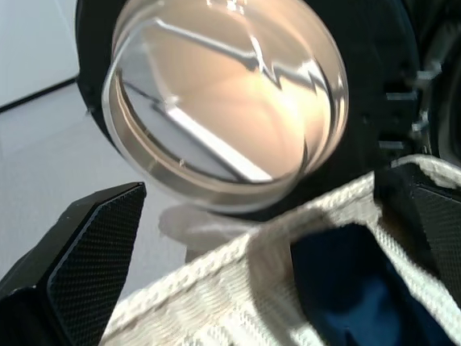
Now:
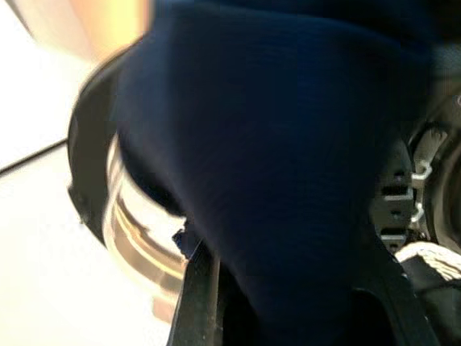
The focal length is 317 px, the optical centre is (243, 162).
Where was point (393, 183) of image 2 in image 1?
[397, 78]
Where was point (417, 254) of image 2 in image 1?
[415, 165]
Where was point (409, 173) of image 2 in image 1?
[415, 68]
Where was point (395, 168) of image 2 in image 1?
[399, 58]
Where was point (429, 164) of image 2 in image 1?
[439, 63]
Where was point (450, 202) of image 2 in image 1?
[458, 110]
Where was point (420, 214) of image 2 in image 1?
[423, 124]
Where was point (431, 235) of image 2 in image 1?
[434, 149]
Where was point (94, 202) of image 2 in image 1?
[100, 93]
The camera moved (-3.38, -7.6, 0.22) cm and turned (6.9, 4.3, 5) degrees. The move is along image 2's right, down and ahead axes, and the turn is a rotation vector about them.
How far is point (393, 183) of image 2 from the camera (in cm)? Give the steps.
In image 1: (397, 78)
Lens distortion: small
Without the rotation = (397, 78) rotated by (-6.9, -4.3, -5) degrees = (359, 108)
Disparity in y = 108 - 183 = -75 px
Pixels from centre = 108 - 162 = -54 px
Depth = (focal length * move down - pixels from centre * move ahead) / disparity = (317 * (-7.6) - (-54) * 0.22) / (-75) = (-2409.2 - (-11.88)) / (-75) = -2397.32 / (-75) = 32.0 cm
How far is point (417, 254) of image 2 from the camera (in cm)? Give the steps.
In image 1: (415, 165)
Lens distortion: small
Without the rotation = (415, 165) rotated by (-6.9, -4.3, -5) degrees = (387, 189)
Disparity in y = 189 - 254 = -65 px
Pixels from centre = 189 - 162 = 27 px
Depth = (focal length * move down - pixels from centre * move ahead) / disparity = (317 * (-7.6) - 27 * 0.22) / (-65) = (-2409.2 - 5.94) / (-65) = -2415.14 / (-65) = 37.2 cm
